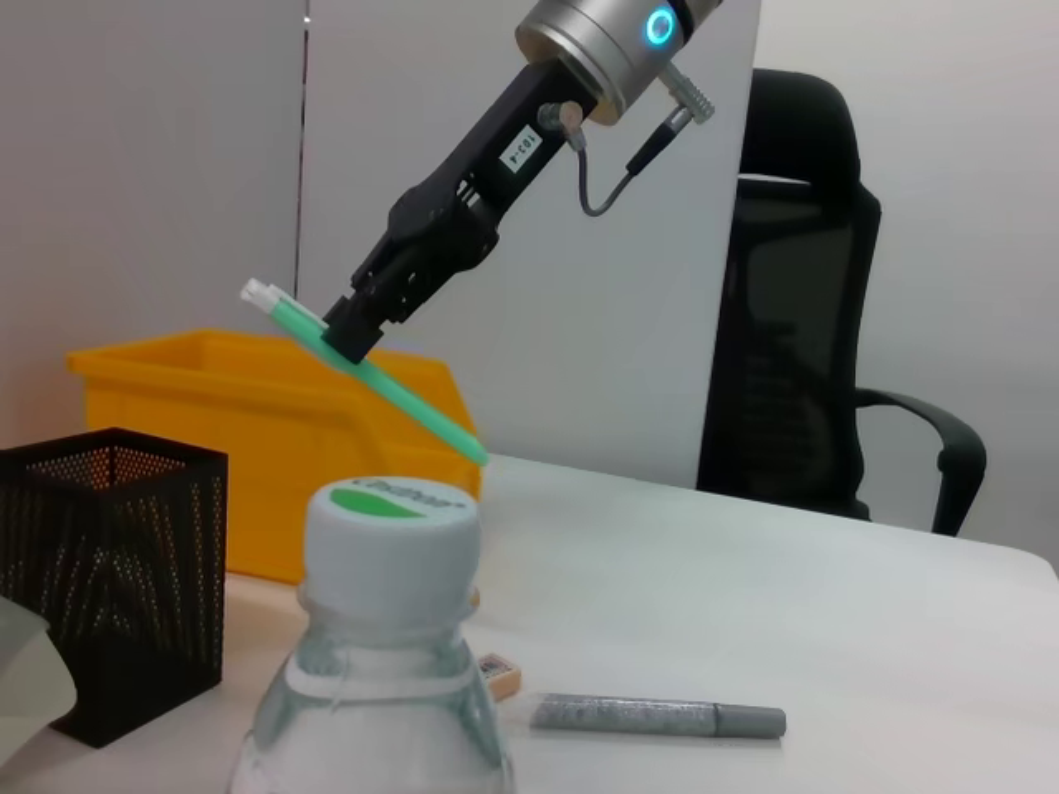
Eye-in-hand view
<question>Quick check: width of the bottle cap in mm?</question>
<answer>31</answer>
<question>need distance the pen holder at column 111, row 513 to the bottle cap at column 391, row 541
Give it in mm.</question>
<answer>257</answer>
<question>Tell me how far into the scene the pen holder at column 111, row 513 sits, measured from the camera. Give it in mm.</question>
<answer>391</answer>
